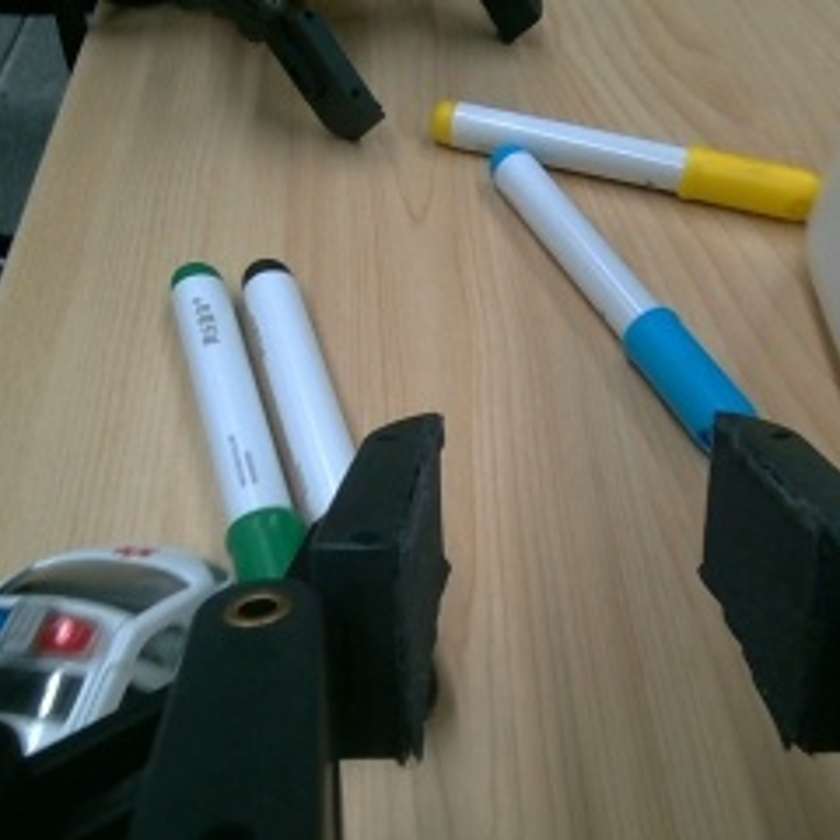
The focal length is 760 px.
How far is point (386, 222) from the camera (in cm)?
24.6
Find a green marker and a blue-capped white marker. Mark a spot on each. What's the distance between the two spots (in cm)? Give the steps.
Green marker: pixel (264, 533), depth ≈ 16.0 cm
Blue-capped white marker: pixel (687, 376), depth ≈ 19.3 cm
Offset across the image ≈ 10.3 cm
Depth offset = 19.3 - 16.0 = 3.3 cm
Straight-line distance = √(offset across the image² + depth offset²) = √(10.3² + 3.3²) = 10.8 cm
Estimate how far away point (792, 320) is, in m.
0.228
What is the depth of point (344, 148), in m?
0.268
